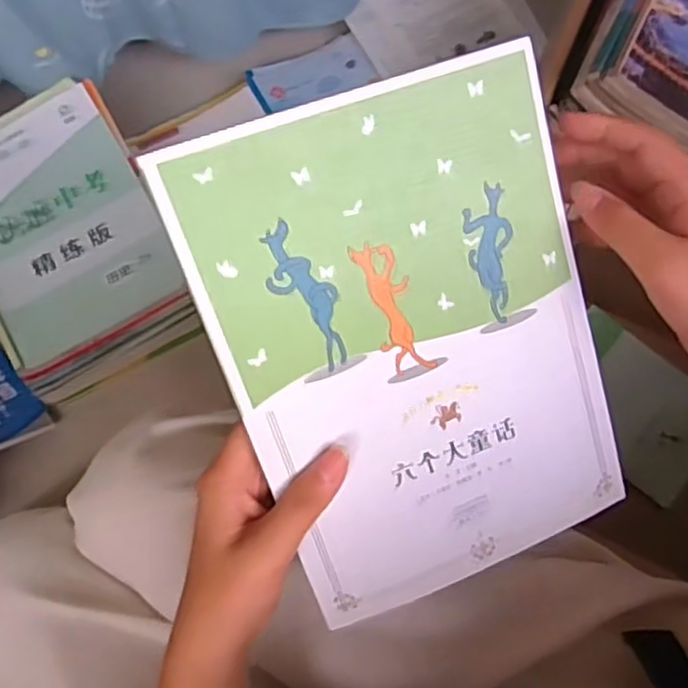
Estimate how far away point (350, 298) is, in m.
0.315
